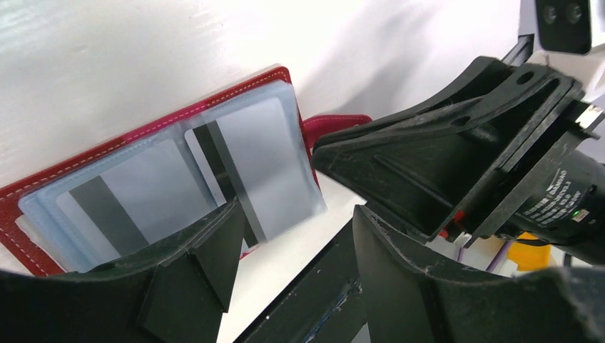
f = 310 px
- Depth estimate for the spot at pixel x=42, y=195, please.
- About 0.124 m.
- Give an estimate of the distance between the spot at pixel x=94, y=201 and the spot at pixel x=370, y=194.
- Just about 0.138 m.
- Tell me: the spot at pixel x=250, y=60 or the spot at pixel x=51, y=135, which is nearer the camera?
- Pretty sure it's the spot at pixel x=51, y=135.
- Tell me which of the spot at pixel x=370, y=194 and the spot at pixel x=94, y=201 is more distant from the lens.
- Farther: the spot at pixel x=370, y=194
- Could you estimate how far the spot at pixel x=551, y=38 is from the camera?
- Roughly 0.173 m.
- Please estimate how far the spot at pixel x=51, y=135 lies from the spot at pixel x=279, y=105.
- I'd say 0.115 m.
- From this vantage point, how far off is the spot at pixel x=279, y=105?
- Close to 0.195 m.
